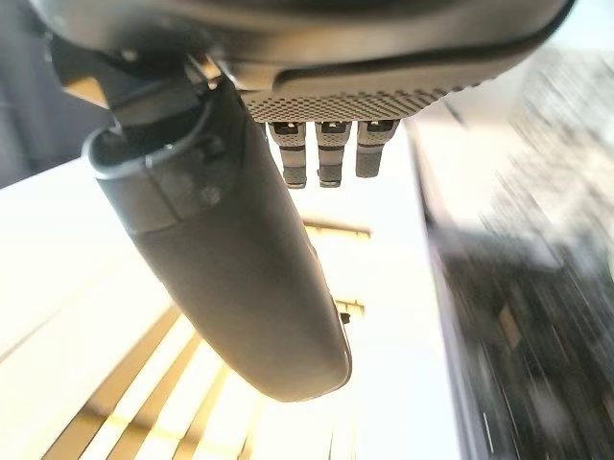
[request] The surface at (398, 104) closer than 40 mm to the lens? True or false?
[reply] False.
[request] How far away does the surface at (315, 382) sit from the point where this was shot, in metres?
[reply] 0.087 m.
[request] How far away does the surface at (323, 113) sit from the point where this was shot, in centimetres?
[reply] 8.3 cm.
